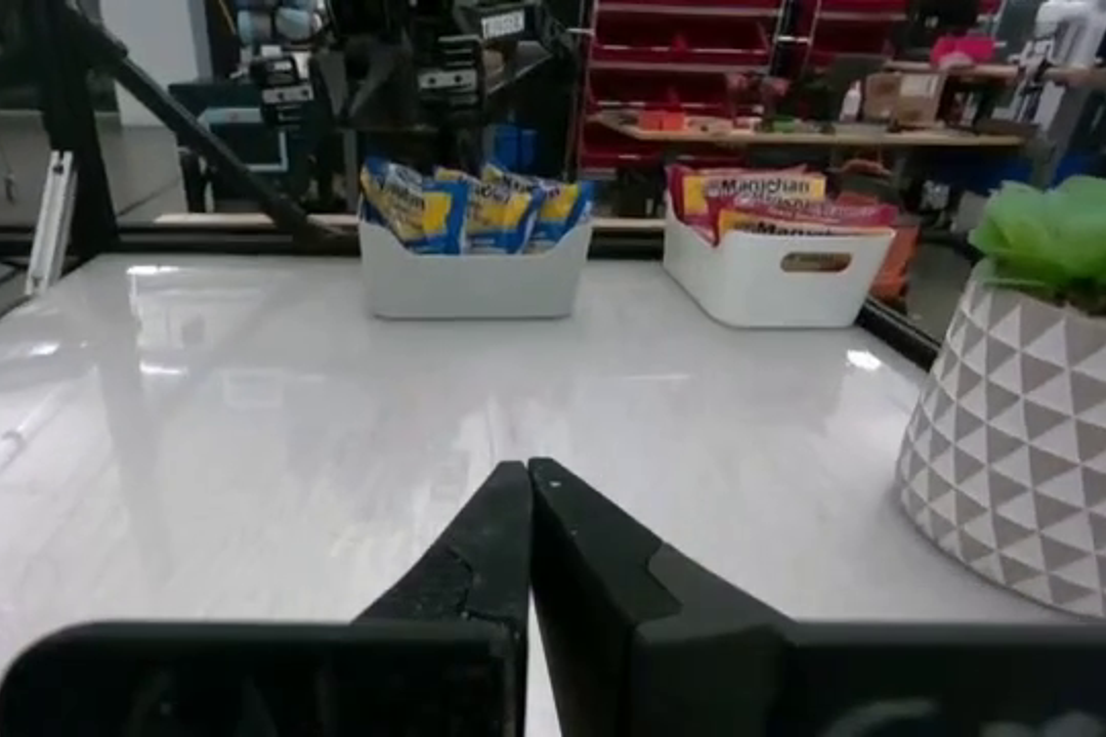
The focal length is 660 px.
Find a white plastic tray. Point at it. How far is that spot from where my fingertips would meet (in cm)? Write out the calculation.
Where the fingertips would meet: pixel (521, 484), depth ≈ 10.9 cm
White plastic tray: pixel (420, 287), depth ≈ 54.0 cm
Ahead = object depth - fingertip depth = 54.0 - 10.9 = 43.1 cm
Right of the fingertips ≈ -4.0 cm
Down from the fingertips ≈ -8.7 cm
Distance = √(ahead² + right² + down²) = √(43.1² + (-4.0)² + (-8.7)²) = 44.2 cm
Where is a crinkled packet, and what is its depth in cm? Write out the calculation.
Pixel: (416, 203)
Edges: (364, 196), (463, 224)
Size in the image = √((463 - 364)² + (224 - 196)²) = 103 px
Actual size ≈ 7.9 cm
Distance from the camera = focal length × actual size / size in the image = 660 × 7.9 / 103 = 50.6 cm
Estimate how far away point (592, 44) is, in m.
4.00
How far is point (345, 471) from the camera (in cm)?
36.0
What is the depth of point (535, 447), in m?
0.39
